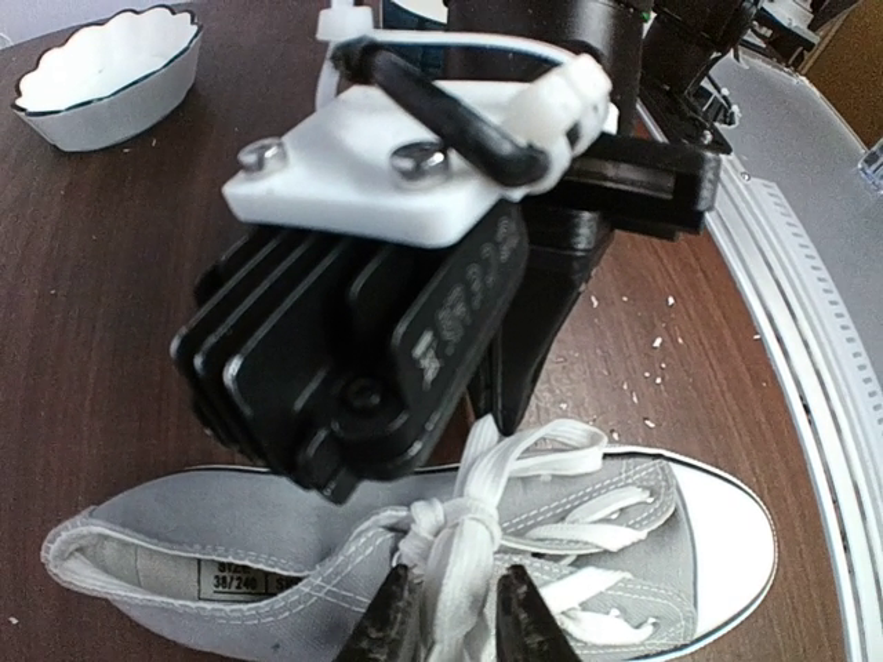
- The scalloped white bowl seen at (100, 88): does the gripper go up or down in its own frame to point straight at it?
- Up.
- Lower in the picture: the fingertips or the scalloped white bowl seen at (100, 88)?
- The fingertips.
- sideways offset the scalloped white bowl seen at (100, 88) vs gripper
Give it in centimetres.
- Left: 27.2 cm.
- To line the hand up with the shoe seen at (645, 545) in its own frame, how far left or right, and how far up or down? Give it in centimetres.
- Right: 6.1 cm / down: 2.8 cm.
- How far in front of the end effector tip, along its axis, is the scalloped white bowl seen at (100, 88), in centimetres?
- 23.8 cm.
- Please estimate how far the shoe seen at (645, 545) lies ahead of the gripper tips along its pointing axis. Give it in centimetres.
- 3.3 cm.
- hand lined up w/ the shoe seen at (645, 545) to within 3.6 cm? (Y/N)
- N.
